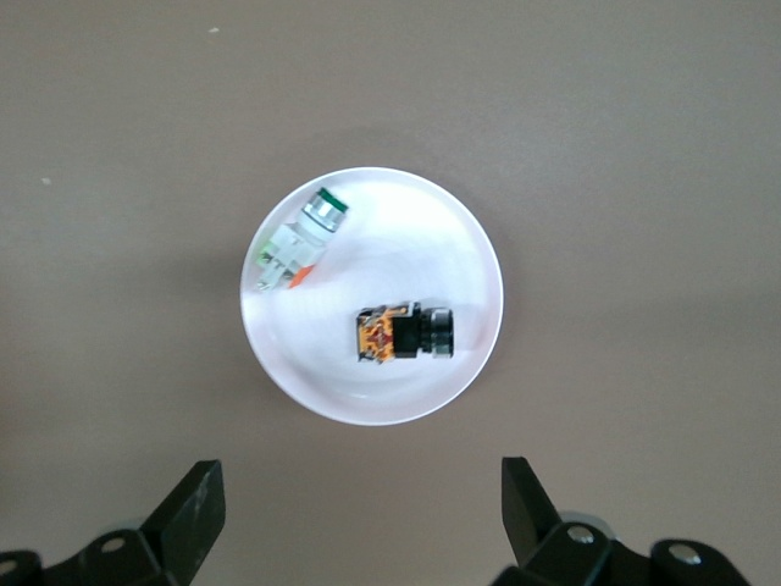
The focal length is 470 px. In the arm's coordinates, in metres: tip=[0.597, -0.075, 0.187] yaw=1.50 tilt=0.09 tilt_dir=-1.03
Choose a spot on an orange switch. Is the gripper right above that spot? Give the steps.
Orange switch: at (403, 335)
Going straight down, the gripper lands at: (392, 341)
Error right in the picture ≈ 0.008 m
Error up in the picture ≈ 0.005 m
Picture right, in the arm's axes = (cos(yaw), sin(yaw)) = (cos(1.50), sin(1.50)) = (0.071, 0.997)
Picture up, in the arm's axes = (-sin(yaw), cos(yaw)) = (-0.997, 0.071)
Move = error right × picture right + error up × picture up = 0.008 × (0.071, 0.997) + 0.005 × (-0.997, 0.071) = (-0.004, 0.008) m
Target = tip + move = (0.597, -0.075) + (-0.004, 0.008) = (0.593, -0.067) m
Length of the move = √((-0.004)² + 0.008²) = 0.009 m
Lined up (within 0.02 m)? 0.009 < 0.02, so yes
